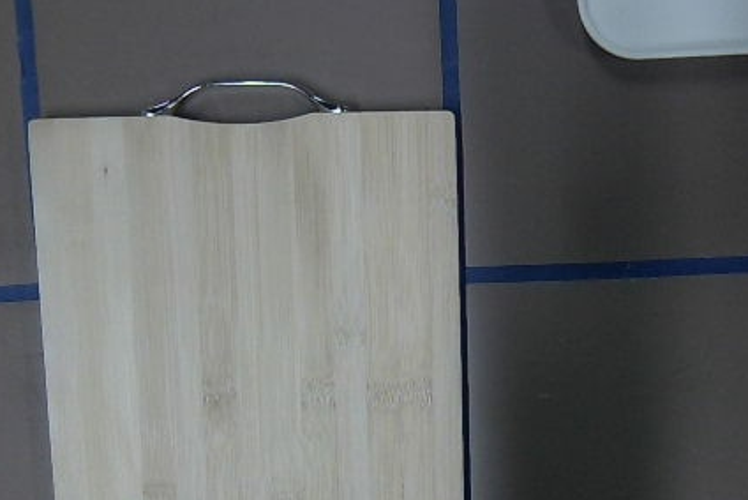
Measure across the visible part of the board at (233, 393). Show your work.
Physical size ≈ 23.8 cm
Opposite edges: (48, 398), (460, 389)
Size in the image = √((460 - 48)² + (398 - 389)²) = 412 px
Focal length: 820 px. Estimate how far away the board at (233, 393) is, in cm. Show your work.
Distance = focal length × physical size / size in the image = 820 × 23.8 / 412 = 47.4 cm
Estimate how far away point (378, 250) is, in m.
0.463
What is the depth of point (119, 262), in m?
0.462
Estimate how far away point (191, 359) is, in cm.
46.9
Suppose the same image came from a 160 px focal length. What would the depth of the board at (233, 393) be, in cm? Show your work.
Distance = focal length × physical size / size in the image = 160 × 23.8 / 412 = 9.2 cm
